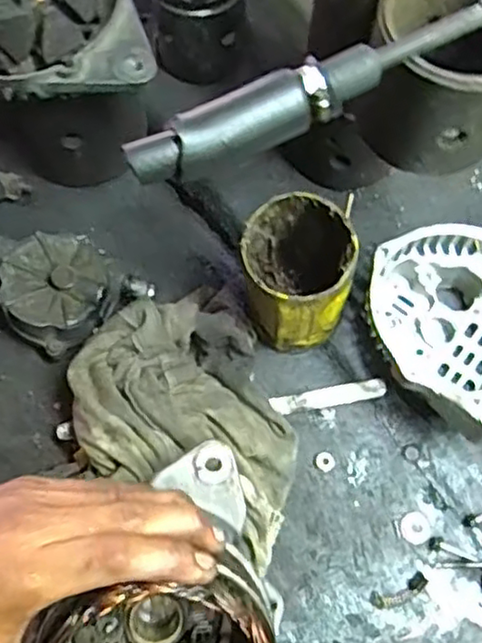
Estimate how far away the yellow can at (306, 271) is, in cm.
47.8
